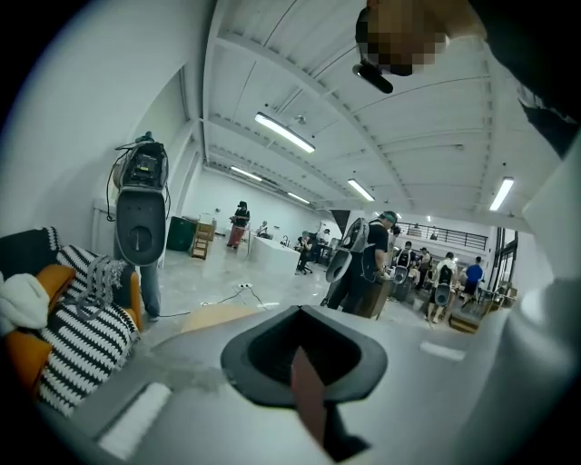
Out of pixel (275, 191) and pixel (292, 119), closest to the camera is pixel (292, 119).
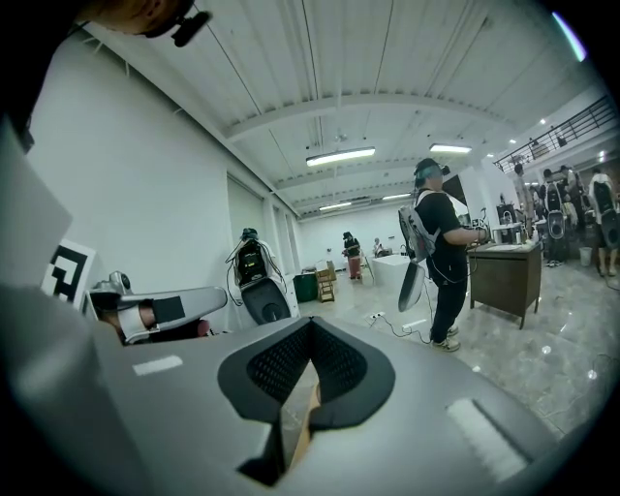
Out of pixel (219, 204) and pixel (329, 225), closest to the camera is pixel (219, 204).
